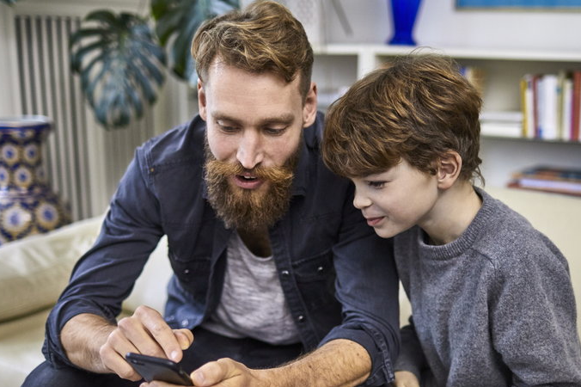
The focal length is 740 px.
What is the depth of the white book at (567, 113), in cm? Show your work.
Edge pixels: (567, 77), (565, 140)
Actual span ≈ 23.6 cm
Apparent span = √((567 − 565)² + (140 − 77)²) = 63 px
Depth = focal length × actual span / apparent span = 740 × 23.6 / 63 = 277.2 cm
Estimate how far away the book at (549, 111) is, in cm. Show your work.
Edge pixels: (548, 74), (548, 140)
Actual span ≈ 24.6 cm
Apparent span = 140 − 74 = 66 px
Depth = focal length × actual span / apparent span = 740 × 24.6 / 66 = 275.8 cm
